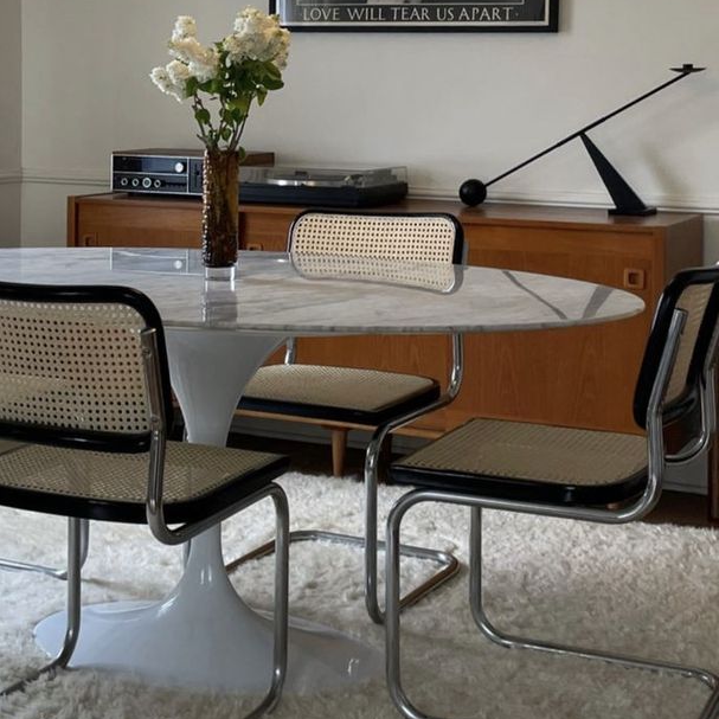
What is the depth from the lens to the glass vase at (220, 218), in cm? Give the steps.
Opposite edges: (220, 150), (219, 271)
Physical size across the line of sight ≈ 24.9 cm
Size in the image = √((220 - 219)² + (271 - 150)²) = 121 px
Focal length ≈ 1470 px
Distance = focal length × physical size / size in the image = 1470 × 24.9 / 121 = 302.5 cm
